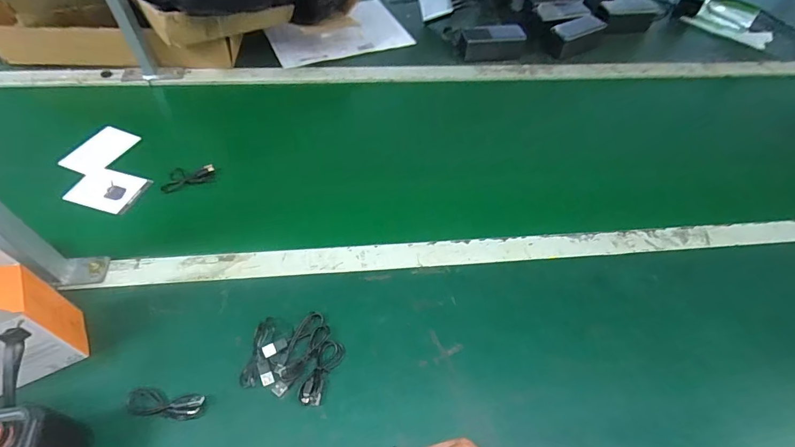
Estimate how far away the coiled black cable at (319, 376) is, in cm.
45.6
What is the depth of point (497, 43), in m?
0.829
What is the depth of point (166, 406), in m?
0.421
